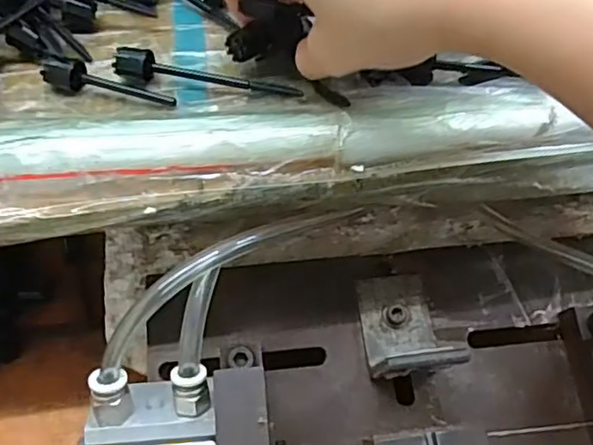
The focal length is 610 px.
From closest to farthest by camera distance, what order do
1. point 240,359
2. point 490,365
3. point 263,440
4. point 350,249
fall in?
point 263,440, point 240,359, point 490,365, point 350,249

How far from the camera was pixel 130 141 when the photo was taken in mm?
238

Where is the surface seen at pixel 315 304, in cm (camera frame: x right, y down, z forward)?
(1.0, 4.3, 31.6)

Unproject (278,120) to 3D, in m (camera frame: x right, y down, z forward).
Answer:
(-0.007, -0.041, 0.245)

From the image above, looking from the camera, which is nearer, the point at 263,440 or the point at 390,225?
the point at 263,440

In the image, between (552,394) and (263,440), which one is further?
(552,394)

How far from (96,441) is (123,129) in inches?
4.79

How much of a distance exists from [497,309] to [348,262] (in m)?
0.079

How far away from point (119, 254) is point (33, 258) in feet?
0.248

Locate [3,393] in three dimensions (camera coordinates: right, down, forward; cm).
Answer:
(-16.4, 9.6, 33.8)

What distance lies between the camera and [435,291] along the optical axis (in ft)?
1.046

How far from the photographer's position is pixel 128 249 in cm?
33.0

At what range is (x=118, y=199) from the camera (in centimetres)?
23.9

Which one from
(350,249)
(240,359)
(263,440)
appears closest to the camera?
(263,440)

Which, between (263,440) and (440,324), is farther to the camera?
(440,324)

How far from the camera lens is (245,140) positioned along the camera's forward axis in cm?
23.8

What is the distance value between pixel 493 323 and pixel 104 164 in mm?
207

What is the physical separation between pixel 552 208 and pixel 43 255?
0.306 m

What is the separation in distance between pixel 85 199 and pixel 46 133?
0.100ft

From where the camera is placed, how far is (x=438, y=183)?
25.6 cm

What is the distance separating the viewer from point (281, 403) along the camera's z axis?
29.5cm

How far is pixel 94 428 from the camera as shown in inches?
9.24

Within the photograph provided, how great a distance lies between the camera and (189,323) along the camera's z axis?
0.787ft
